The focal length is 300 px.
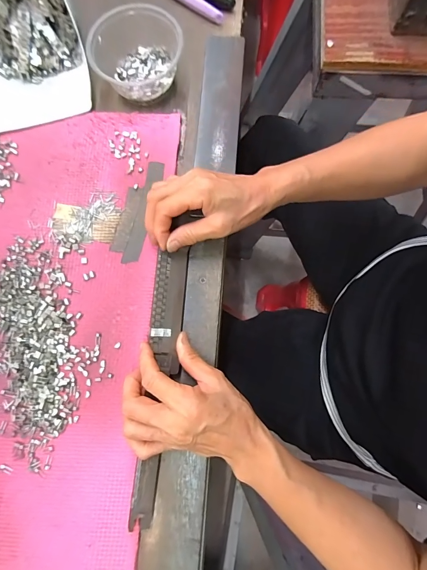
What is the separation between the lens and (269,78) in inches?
28.36

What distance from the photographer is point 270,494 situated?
280 millimetres

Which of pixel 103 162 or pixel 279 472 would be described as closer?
pixel 279 472

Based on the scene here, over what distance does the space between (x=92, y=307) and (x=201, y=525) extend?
0.799 ft

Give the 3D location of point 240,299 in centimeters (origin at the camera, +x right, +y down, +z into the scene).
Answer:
(9.1, 5.1, 102.7)

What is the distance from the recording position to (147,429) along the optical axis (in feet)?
0.877

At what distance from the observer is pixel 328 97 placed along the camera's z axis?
0.487m

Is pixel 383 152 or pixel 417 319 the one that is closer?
pixel 417 319

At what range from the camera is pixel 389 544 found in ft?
0.865

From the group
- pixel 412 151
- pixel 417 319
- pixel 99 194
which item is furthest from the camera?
pixel 99 194

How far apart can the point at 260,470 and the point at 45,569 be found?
22.0cm

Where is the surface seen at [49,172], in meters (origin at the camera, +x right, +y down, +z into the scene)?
(-0.194, -0.134, 0.359)

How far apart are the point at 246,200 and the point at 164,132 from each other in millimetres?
155

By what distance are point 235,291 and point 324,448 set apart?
619mm

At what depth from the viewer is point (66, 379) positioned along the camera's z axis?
312 millimetres

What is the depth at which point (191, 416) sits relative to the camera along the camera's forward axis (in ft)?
0.835

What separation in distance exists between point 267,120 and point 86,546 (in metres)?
0.619

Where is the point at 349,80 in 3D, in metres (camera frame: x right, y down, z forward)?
(0.204, -0.306, 0.453)

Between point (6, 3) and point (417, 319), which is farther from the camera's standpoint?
point (6, 3)

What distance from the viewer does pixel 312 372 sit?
1.491 feet

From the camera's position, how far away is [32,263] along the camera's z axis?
13.20 inches

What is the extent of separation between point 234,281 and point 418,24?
73.5 centimetres

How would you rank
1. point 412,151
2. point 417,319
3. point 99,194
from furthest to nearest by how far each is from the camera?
point 99,194 → point 412,151 → point 417,319
